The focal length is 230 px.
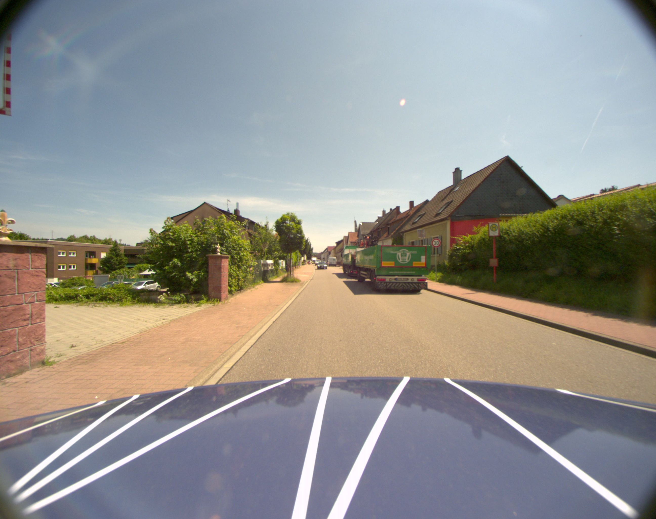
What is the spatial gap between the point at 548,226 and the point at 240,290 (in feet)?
40.9

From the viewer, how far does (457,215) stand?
59.5ft

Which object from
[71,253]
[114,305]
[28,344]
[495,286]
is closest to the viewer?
[28,344]

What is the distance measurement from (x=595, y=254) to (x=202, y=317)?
11.6 meters

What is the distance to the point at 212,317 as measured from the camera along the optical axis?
6851mm

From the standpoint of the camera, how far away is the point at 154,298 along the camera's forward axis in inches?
347

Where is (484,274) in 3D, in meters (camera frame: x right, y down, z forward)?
(7.91, 0.60, 11.73)

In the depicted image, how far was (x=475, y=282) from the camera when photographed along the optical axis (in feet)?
36.8

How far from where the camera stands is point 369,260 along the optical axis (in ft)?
39.2

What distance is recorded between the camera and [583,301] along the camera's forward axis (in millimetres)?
6532

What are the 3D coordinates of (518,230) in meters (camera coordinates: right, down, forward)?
(7.85, -1.29, 9.55)

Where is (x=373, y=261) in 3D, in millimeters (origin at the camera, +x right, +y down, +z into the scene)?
(2111, -29, 10935)

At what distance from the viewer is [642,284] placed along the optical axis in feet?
19.5

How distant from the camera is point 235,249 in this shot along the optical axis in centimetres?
975

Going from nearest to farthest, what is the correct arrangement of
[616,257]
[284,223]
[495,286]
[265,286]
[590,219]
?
[616,257] < [590,219] < [495,286] < [265,286] < [284,223]

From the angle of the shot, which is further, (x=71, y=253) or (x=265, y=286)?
(x=71, y=253)

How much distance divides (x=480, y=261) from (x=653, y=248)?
681 cm

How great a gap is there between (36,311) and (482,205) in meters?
22.5

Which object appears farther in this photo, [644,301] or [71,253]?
[71,253]

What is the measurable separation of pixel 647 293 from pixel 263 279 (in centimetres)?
1607

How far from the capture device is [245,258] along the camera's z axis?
10482mm

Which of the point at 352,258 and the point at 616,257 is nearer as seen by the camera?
the point at 616,257

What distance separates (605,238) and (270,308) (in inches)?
404
